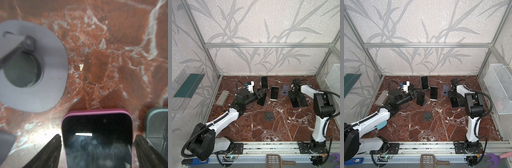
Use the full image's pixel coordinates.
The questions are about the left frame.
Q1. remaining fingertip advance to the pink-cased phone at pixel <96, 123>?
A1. 0.2 inches

